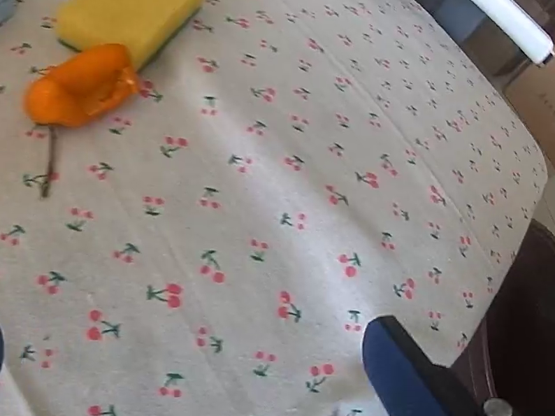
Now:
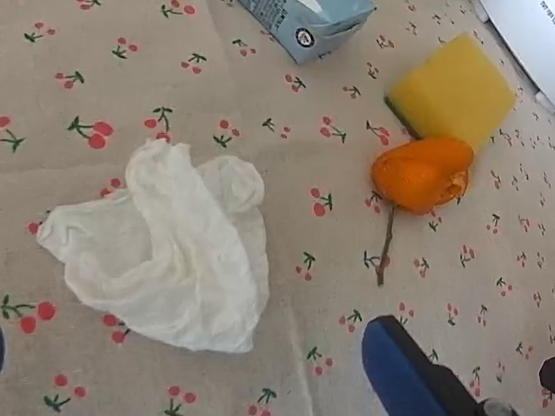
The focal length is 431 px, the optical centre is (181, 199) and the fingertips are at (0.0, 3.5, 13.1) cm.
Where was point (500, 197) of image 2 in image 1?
[217, 78]
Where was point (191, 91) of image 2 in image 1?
out of view
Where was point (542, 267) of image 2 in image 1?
[306, 129]
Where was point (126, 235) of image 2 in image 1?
out of view
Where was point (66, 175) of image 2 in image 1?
out of view
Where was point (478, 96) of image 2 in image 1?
out of view
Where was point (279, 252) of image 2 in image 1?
out of view
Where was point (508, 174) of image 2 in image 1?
[235, 54]
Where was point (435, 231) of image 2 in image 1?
[119, 135]
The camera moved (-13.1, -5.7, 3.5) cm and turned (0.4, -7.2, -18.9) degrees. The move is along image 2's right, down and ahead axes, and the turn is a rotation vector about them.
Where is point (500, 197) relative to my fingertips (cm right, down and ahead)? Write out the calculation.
Match in image 1: (217, 78)
Lens distortion: too large to triangulate
Depth by eye ≈ 22.5 cm
Right of the camera ≈ 20.9 cm
Down from the camera ≈ -0.1 cm
Offset = (right, down, depth) − fingertips = (20.9, -0.1, 22.5) − (0.0, 3.5, 13.1) = (20.9, -3.6, 9.4) cm
Is that point where the fingertips would close? no
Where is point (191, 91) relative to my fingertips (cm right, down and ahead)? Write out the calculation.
Match in image 1: out of view, so can't triangulate
Depth by eye ≈ 18.7 cm
Right of the camera = (x − centre x) × depth ÷ focal length = (191 − 181) × 18.7 ÷ 431 = 0.4 cm
Down from the camera = (y − centre y) × depth ÷ focal length = (91 − 199) × 18.7 ÷ 431 = -4.7 cm
Offset = (right, down, depth) − fingertips = (0.4, -4.7, 18.7) − (0.0, 3.5, 13.1) = (0.4, -8.2, 5.6) cm
Is that point where the fingertips would close? no
